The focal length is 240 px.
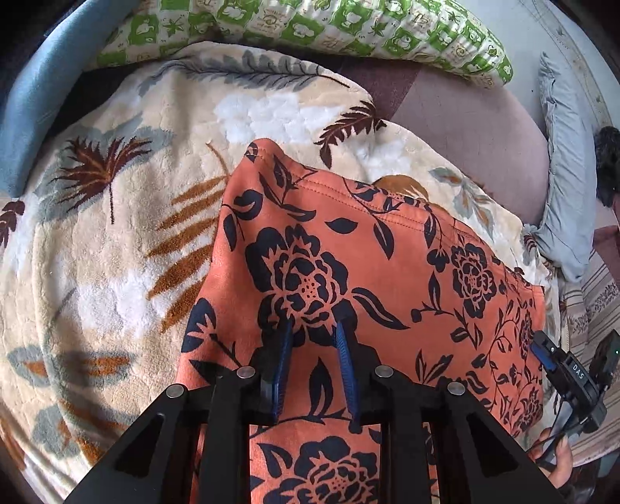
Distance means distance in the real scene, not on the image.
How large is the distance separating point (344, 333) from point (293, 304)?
1.59 inches

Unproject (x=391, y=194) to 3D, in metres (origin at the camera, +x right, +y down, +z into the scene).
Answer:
(0.068, -0.059, 0.193)

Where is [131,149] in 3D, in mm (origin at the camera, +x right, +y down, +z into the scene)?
(-154, -98, 148)

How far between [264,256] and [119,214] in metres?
0.119

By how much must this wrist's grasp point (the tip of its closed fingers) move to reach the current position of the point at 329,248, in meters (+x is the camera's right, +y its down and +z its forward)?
(0.012, -0.045, 0.028)

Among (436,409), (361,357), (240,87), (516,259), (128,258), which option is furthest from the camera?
(516,259)

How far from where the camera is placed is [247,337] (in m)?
0.114

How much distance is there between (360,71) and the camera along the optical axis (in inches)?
11.53

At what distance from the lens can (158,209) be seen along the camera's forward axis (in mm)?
147

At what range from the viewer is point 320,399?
0.392 ft

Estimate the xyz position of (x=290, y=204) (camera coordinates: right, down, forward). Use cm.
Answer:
(-1.4, -4.0, 15.7)

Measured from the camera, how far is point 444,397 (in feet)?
0.207

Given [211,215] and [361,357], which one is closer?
[361,357]

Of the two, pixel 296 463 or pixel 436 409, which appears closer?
pixel 436 409

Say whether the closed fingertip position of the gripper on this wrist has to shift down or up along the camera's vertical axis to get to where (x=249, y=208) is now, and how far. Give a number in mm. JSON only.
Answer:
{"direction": "up", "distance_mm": 67}

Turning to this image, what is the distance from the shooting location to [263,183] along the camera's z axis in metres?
0.143

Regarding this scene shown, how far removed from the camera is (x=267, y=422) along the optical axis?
0.065 m

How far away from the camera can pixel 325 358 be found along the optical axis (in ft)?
0.427

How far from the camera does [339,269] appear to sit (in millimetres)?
156

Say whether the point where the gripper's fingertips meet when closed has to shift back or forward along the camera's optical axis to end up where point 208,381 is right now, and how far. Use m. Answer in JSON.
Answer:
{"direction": "back", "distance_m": 0.035}

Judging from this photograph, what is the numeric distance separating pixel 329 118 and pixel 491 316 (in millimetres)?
277

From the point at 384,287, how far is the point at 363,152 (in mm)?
167

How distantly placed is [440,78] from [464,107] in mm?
68

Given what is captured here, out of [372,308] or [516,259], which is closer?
[372,308]

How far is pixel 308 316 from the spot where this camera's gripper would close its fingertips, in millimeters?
8

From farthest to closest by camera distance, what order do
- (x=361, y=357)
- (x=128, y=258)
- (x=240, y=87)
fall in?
(x=240, y=87)
(x=128, y=258)
(x=361, y=357)

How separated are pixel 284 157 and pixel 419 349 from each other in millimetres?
173
